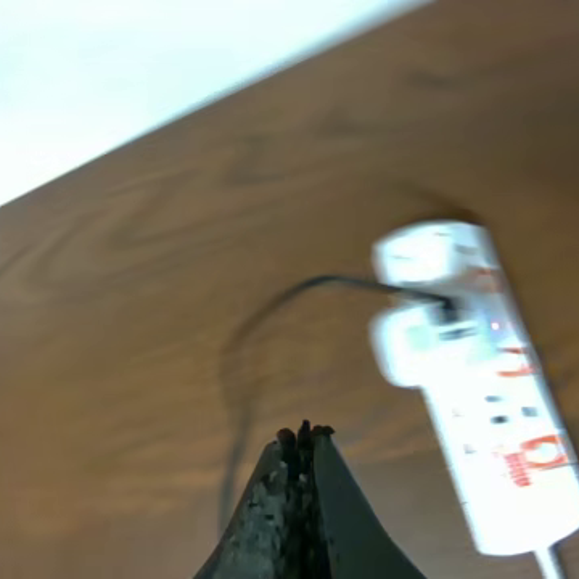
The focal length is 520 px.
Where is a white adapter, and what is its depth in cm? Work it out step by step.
Location: (465, 359)
Edges: (433, 421), (542, 378)
Apparent size = sqrt((542 - 433)^2 + (421 - 378)^2) = 117 px
True size: about 7.3 cm
Depth = focal length * true size / apparent size = 520 * 7.3 / 117 = 32.4 cm
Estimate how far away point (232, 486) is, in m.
0.403
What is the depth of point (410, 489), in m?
0.353
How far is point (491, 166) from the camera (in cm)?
39.3
